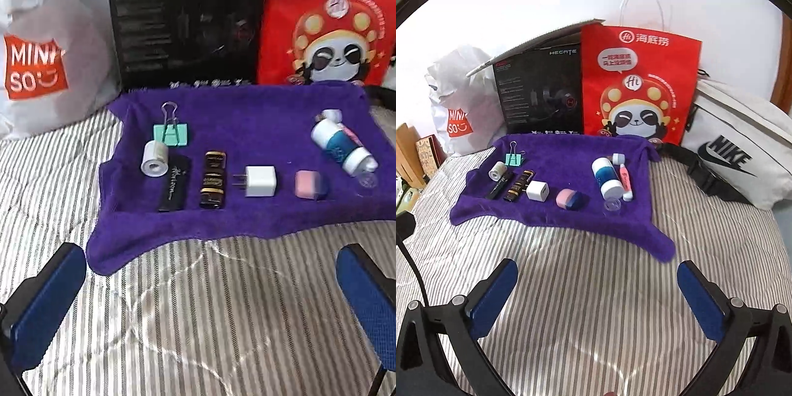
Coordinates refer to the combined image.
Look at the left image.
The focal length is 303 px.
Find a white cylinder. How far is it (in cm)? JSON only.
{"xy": [154, 157], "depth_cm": 32.5}
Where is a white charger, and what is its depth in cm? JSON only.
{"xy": [260, 181], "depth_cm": 30.7}
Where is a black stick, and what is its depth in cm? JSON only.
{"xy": [173, 188], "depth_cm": 31.6}
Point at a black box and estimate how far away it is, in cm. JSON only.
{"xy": [186, 14], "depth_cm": 37.0}
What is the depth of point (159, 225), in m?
0.266
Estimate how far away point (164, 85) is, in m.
0.444
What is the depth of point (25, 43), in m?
0.294
